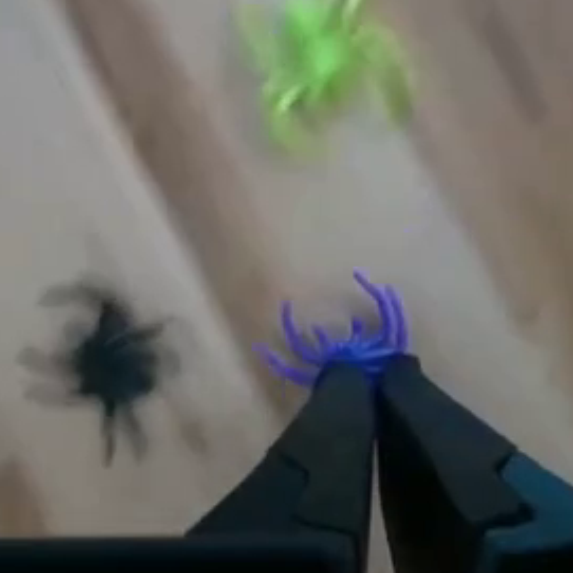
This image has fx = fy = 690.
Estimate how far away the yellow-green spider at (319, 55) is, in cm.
10.5
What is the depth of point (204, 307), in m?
0.115
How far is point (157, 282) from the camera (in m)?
0.118
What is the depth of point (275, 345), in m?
0.111
